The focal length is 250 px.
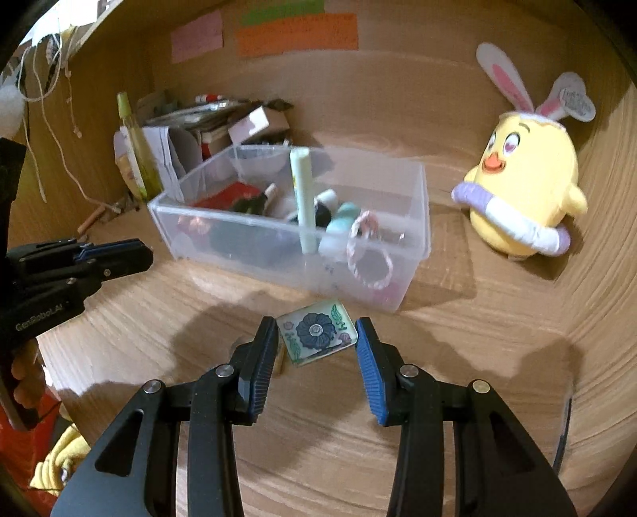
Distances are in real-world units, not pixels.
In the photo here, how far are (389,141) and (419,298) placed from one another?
9.99 inches

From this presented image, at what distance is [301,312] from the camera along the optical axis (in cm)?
12.2

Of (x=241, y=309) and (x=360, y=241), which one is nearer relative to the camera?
(x=360, y=241)

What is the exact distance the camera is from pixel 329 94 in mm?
314

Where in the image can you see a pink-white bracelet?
[368,255]

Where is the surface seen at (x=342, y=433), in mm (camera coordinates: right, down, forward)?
(19, 112, 134)

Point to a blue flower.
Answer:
[317, 332]

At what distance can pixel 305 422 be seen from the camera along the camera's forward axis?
14.0 centimetres

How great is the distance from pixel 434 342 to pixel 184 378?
0.205 m

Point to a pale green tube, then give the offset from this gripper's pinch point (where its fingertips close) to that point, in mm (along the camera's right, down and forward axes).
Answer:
(303,199), offset (-10, -91, 74)

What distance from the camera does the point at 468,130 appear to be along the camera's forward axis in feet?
0.873

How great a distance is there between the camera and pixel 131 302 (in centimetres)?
21.5

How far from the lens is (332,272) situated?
18.9 cm

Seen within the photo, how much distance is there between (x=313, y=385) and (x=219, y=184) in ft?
0.892

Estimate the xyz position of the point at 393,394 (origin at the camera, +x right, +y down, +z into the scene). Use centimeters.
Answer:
(2.5, 4.1, 6.6)

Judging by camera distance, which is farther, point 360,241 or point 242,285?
point 242,285

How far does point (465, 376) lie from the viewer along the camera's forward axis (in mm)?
151

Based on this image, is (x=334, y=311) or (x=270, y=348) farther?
(x=334, y=311)

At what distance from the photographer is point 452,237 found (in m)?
0.268

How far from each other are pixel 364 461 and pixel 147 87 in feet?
2.372
